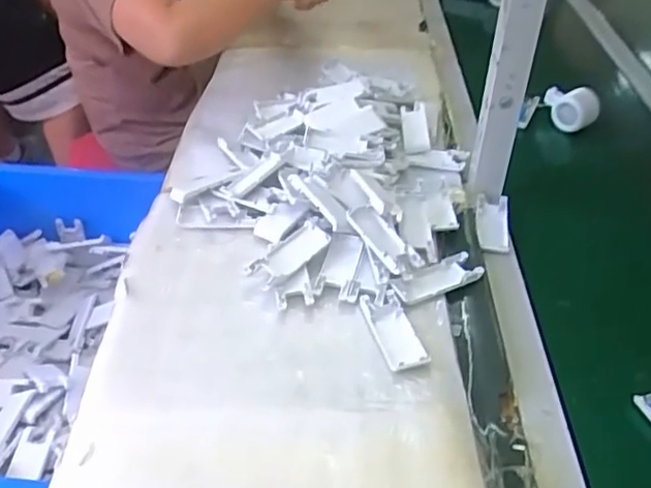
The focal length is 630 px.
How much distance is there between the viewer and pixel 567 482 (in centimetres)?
53.3

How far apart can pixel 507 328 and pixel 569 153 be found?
484 mm

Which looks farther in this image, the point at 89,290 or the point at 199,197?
the point at 89,290

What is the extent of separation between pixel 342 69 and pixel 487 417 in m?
0.682

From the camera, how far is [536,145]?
1092 mm

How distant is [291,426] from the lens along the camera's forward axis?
0.561m

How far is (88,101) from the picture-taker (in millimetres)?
1142

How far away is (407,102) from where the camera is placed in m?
1.063

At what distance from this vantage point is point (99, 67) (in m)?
1.098

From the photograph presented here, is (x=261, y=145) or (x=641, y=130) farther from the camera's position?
(x=641, y=130)

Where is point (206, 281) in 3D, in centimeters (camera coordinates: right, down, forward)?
(-13.5, 4.3, 70.8)

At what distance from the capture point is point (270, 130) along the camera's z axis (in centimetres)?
94.6

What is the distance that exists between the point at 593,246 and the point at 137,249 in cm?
86.3

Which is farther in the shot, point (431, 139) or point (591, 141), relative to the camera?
point (591, 141)

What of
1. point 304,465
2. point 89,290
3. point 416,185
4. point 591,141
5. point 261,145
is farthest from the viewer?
point 591,141

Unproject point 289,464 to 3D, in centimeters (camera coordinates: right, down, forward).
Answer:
(-3.0, 18.7, 53.1)

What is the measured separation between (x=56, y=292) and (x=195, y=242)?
0.360 meters

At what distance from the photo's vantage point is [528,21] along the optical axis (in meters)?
0.725

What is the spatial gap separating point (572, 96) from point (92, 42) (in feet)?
2.689

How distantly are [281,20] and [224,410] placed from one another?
100.0 cm

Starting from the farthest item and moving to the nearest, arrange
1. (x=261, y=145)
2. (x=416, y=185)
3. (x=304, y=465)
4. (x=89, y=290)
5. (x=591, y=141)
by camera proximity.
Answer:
1. (x=591, y=141)
2. (x=89, y=290)
3. (x=261, y=145)
4. (x=416, y=185)
5. (x=304, y=465)

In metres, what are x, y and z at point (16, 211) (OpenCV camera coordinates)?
(-0.499, -0.052, 1.011)

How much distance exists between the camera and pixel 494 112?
80.8 centimetres
